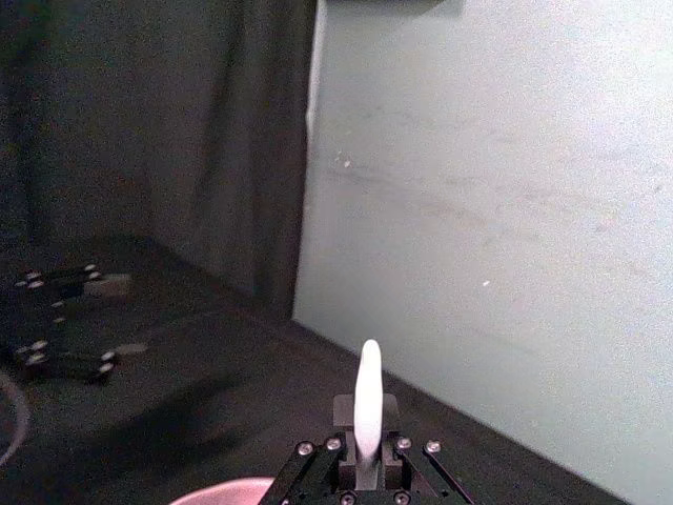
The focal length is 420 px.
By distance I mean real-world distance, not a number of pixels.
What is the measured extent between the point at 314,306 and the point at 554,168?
569 millimetres

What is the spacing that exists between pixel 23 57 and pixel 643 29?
84.2 cm

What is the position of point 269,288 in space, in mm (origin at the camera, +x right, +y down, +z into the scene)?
(-150, 81, 939)

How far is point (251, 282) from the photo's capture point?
0.939 meters

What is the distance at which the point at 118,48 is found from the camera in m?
0.660

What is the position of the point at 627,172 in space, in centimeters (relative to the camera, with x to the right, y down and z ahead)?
(40.0, -11.2, 56.4)

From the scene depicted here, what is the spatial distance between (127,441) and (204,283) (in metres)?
0.322

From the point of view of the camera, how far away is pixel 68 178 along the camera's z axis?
68.9 centimetres

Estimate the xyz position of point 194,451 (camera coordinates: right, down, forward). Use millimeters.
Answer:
(-121, 169, 350)

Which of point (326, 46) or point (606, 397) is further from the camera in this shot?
point (326, 46)

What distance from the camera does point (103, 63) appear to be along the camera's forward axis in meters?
0.655

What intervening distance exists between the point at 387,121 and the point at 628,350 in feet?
1.759

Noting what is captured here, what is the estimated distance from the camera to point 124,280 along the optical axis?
362 millimetres

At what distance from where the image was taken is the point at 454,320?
76.0 cm

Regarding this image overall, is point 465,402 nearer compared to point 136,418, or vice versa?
point 136,418

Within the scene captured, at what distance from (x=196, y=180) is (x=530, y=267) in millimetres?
631

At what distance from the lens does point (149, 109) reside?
2.375 feet

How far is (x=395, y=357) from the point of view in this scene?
854 mm

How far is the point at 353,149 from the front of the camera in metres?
0.820

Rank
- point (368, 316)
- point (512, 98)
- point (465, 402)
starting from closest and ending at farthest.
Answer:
point (512, 98) → point (465, 402) → point (368, 316)

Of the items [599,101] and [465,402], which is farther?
[465,402]

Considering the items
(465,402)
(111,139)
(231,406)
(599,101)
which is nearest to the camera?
(231,406)

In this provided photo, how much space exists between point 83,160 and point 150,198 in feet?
0.430
